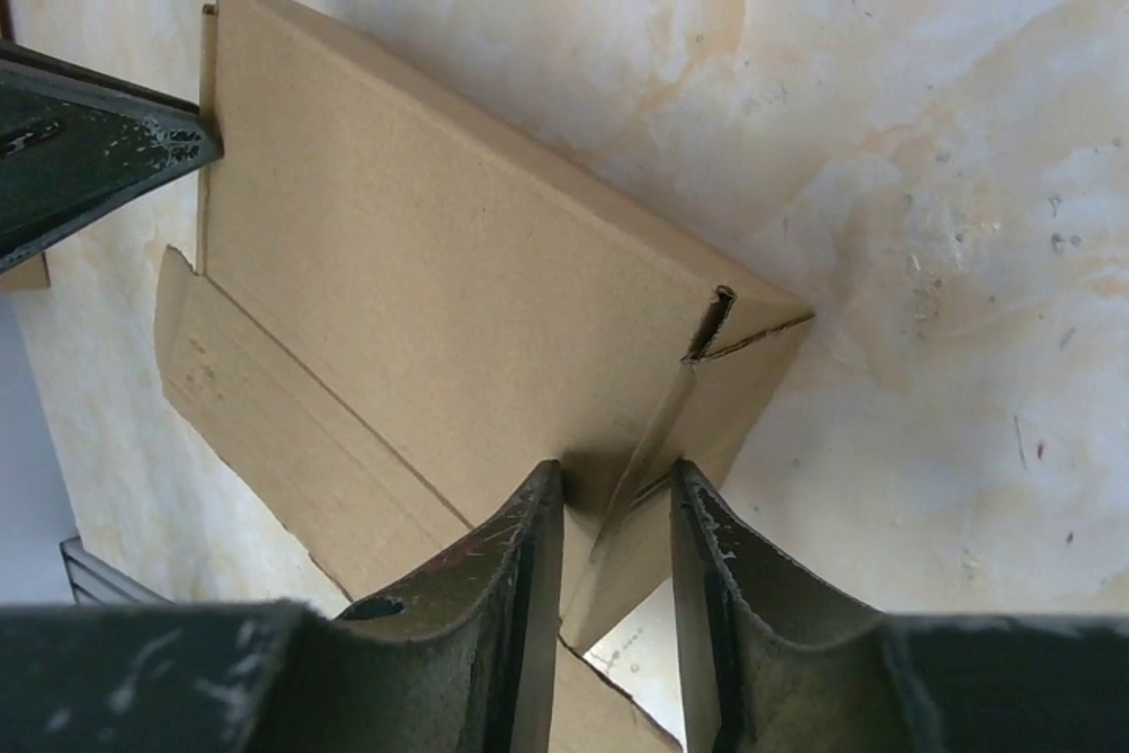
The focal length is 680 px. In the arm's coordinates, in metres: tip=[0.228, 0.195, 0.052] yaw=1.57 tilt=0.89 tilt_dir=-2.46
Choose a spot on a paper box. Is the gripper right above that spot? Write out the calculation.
Paper box: pixel (446, 320)
Where the gripper would land: (620, 474)
Offset right in the image ≈ -0.043 m
Offset up in the image ≈ 0.031 m
Image right, in the arm's axes = (cos(yaw), sin(yaw)) = (cos(1.57), sin(1.57)) = (0.001, 1.000)
Image up, in the arm's axes = (-sin(yaw), cos(yaw)) = (-1.000, 0.001)
Move = offset right * image right + offset up * image up = -0.043 * (0.001, 1.000) + 0.031 * (-1.000, 0.001) = (-0.031, -0.043) m
Goal = tip + move = (0.228, 0.195) + (-0.031, -0.043) = (0.197, 0.152) m
Length of the move = sqrt((-0.031)^2 + (-0.043)^2) = 0.053 m
Lined up (within 0.02 m)? 0.053 >= 0.02, so no
